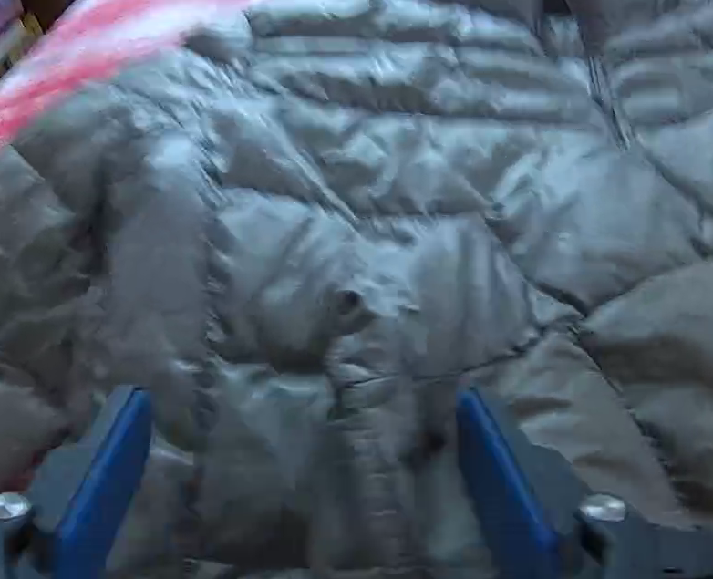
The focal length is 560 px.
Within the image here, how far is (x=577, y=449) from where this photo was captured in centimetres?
13.3

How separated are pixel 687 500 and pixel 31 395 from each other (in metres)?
0.21

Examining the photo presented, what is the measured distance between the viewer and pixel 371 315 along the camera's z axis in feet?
0.54

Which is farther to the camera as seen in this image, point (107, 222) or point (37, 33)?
point (37, 33)

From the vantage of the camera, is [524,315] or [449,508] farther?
[524,315]

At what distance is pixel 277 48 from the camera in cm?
27.7

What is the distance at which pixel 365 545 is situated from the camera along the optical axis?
127mm

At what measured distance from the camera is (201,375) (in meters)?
0.15

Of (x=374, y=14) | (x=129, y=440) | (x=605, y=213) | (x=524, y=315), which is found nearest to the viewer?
(x=129, y=440)

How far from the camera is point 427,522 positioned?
128 mm

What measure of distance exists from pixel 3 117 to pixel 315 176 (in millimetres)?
310

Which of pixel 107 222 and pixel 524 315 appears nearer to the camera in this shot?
pixel 524 315

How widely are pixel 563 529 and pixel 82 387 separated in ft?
0.48

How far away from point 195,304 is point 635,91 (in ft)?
0.75

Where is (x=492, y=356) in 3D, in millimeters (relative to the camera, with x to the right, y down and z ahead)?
(38, 19, 154)

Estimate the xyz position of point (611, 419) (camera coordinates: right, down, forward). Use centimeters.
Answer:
(6.9, 3.6, 13.8)

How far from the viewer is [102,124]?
222mm

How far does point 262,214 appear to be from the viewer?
0.19 metres

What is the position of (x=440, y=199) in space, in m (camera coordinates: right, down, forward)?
(0.031, -0.032, 0.200)

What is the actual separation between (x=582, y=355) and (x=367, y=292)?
6.7 centimetres

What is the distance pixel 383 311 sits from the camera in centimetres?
16.5

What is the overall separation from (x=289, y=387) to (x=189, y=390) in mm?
28

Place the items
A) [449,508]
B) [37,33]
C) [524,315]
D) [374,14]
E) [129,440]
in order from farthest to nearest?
1. [37,33]
2. [374,14]
3. [524,315]
4. [449,508]
5. [129,440]
